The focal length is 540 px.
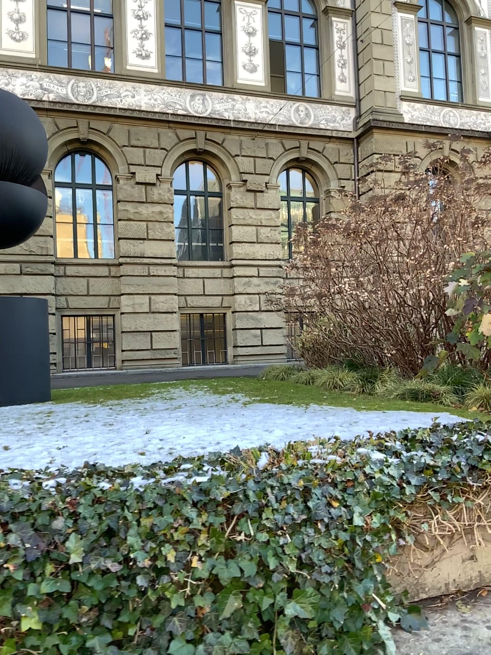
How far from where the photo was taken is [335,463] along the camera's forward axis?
2.19 m

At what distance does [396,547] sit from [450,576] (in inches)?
13.8

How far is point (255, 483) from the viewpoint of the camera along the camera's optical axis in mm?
2002

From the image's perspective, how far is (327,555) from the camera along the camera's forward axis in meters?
1.83

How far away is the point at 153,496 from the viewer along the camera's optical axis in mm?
1875

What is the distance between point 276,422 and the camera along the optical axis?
13.6 feet

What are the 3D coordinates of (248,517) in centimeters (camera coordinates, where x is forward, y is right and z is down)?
(185, 1, 67)

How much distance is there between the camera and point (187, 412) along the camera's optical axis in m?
4.84

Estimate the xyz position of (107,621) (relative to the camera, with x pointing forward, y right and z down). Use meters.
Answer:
(1.64, -0.41, 0.91)

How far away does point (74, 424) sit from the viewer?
14.0ft

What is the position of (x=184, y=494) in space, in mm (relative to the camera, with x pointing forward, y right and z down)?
(1913, -213, 612)

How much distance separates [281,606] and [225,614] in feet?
0.59

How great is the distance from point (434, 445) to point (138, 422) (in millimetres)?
2512

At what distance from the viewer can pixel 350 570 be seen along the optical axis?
72.6 inches

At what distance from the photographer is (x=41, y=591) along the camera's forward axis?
157 cm

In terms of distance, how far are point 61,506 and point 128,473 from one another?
32cm

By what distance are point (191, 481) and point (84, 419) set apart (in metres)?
2.84
